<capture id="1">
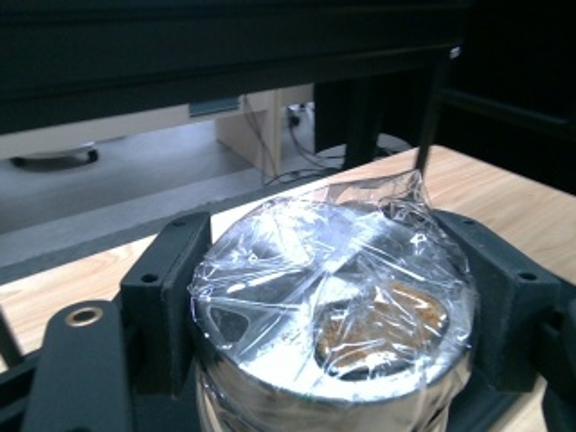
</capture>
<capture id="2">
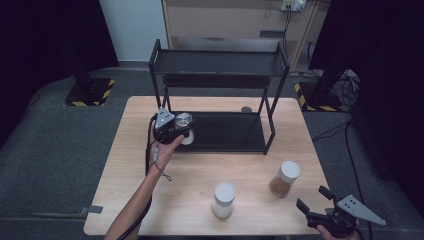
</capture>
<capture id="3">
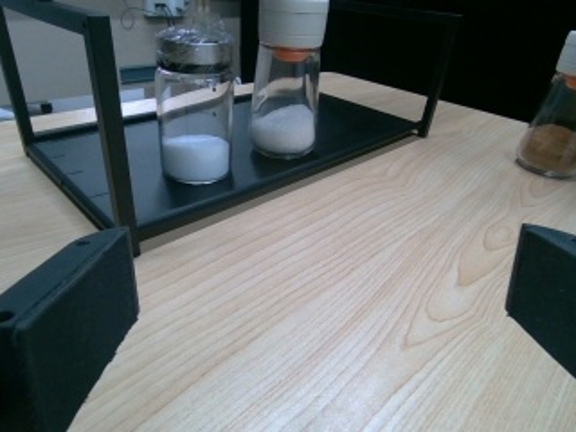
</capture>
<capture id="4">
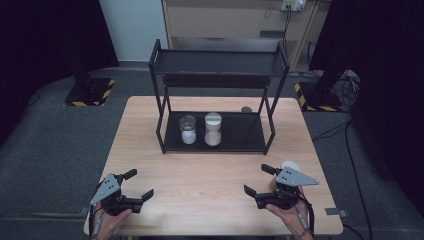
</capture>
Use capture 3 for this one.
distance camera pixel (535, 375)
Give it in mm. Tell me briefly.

Somewhere near 213 mm.

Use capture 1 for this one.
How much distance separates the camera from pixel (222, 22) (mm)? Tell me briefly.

It's about 213 mm away.

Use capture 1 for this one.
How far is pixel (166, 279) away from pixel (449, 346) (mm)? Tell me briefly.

Estimated: 50 mm.

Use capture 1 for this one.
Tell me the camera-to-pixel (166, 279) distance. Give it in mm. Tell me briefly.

Maybe 70 mm.

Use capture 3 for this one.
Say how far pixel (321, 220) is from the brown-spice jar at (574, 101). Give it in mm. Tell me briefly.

Just about 305 mm.

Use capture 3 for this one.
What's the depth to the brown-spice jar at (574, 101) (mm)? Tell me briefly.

The depth is 408 mm.

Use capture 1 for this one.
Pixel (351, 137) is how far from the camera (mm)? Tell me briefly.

1474 mm, roughly.

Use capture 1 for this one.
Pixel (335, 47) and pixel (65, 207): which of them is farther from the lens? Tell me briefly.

My answer is pixel (65, 207).

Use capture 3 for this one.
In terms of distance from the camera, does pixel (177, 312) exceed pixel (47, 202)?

no

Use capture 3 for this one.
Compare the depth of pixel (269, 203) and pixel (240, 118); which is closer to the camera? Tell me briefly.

Pixel (269, 203) is in front.

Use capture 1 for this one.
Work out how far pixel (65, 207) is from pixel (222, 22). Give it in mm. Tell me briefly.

Roughly 1731 mm in a straight line.

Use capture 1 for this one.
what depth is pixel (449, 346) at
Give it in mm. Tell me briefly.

Pixel (449, 346) sits about 66 mm away.

